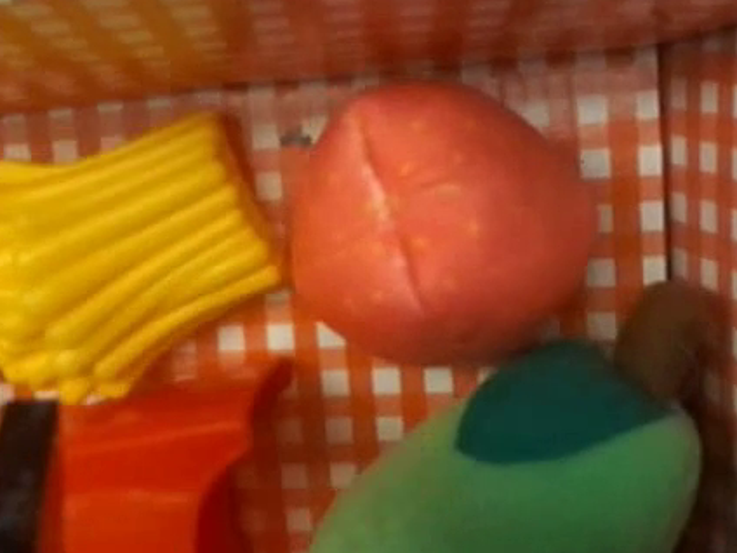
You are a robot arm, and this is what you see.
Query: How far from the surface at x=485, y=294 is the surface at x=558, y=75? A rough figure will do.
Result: 6cm
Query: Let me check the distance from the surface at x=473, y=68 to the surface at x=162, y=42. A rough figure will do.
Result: 8cm
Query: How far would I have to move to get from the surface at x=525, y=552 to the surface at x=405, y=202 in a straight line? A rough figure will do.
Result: 6cm
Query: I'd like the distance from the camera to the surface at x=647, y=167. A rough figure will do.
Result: 26cm
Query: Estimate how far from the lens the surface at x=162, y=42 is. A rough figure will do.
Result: 19cm
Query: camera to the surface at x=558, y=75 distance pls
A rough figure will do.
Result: 25cm
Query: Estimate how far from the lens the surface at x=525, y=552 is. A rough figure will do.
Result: 19cm
